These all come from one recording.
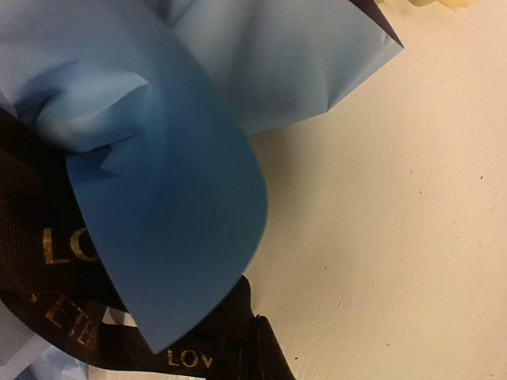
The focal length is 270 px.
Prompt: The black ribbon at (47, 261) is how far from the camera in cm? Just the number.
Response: 5.2

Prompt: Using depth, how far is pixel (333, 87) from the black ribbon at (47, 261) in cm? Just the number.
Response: 11.2

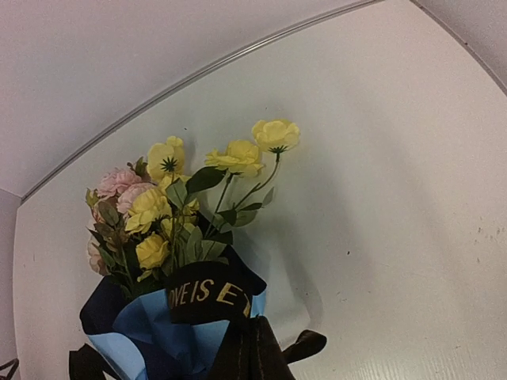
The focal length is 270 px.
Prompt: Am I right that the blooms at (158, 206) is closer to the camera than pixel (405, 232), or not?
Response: No

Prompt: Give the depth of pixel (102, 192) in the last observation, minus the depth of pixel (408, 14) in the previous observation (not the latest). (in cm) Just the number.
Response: 18.3

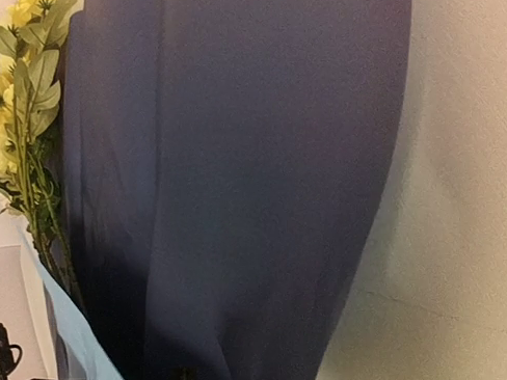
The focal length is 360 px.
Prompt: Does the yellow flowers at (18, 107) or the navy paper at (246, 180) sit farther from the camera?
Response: yellow flowers

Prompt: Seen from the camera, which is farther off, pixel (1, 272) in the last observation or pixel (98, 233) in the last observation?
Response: pixel (1, 272) in the last observation

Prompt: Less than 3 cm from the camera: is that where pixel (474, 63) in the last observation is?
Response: No

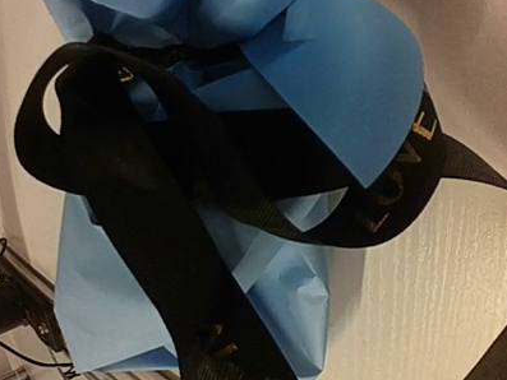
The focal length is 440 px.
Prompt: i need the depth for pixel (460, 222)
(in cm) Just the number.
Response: 14.9

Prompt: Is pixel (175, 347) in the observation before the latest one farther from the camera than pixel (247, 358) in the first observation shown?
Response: Yes

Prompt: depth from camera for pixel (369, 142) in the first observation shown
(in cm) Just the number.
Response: 14.2

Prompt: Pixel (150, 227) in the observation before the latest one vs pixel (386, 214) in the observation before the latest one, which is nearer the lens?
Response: pixel (386, 214) in the observation before the latest one

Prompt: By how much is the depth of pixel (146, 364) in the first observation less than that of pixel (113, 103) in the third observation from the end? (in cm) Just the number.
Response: 42.4

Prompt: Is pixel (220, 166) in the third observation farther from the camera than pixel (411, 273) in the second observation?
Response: No

